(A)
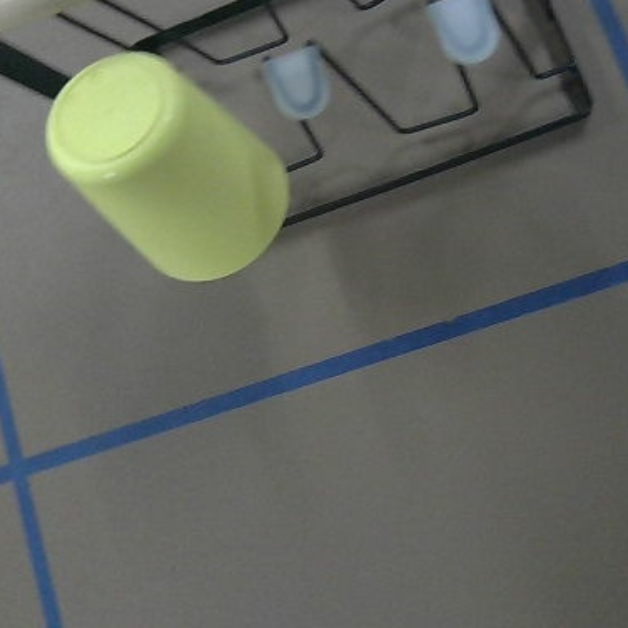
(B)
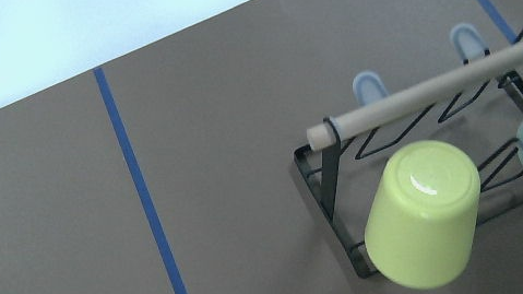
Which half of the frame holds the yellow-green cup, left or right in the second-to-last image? left
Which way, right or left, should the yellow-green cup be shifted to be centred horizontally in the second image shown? left
